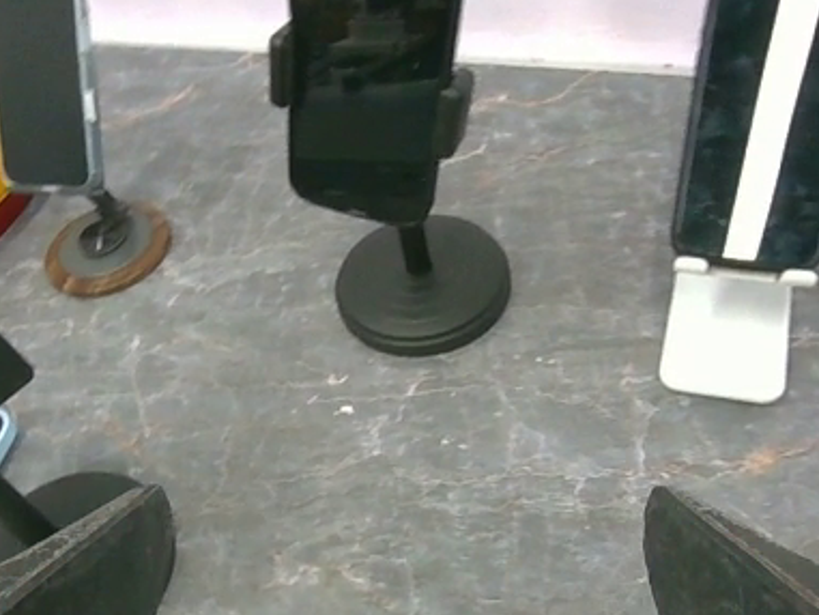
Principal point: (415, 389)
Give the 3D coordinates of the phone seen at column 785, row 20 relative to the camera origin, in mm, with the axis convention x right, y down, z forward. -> (179, -179, 403)
